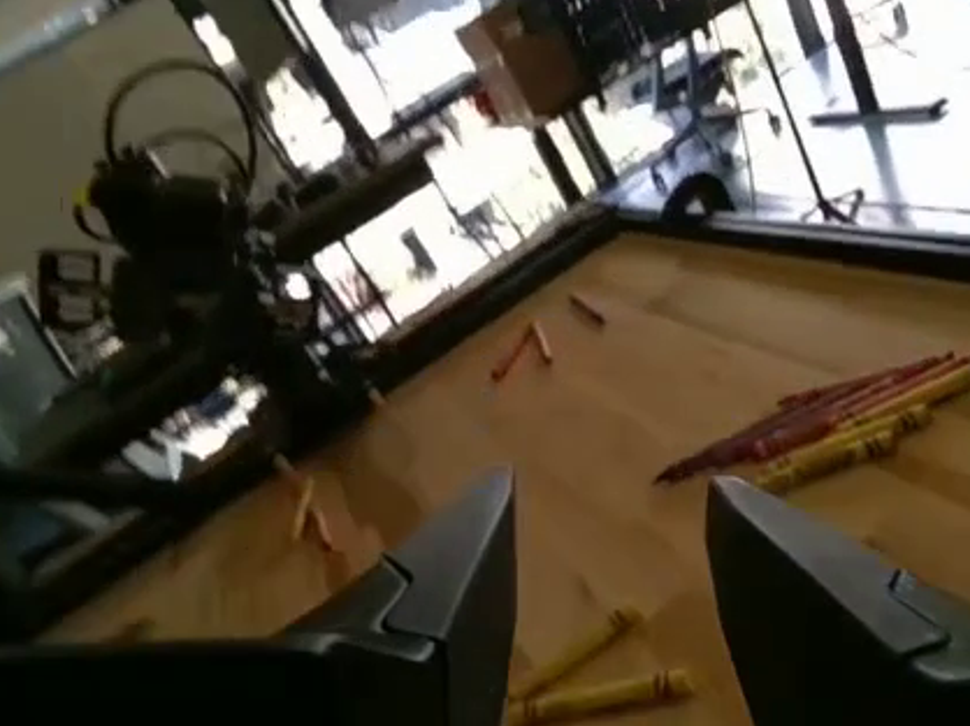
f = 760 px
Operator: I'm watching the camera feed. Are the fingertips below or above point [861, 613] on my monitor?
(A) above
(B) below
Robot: (A) above
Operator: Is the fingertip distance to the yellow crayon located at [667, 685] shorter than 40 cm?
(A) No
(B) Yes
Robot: (B) Yes
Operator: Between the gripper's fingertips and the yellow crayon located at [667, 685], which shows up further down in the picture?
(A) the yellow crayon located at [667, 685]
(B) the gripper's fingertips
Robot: (A) the yellow crayon located at [667, 685]
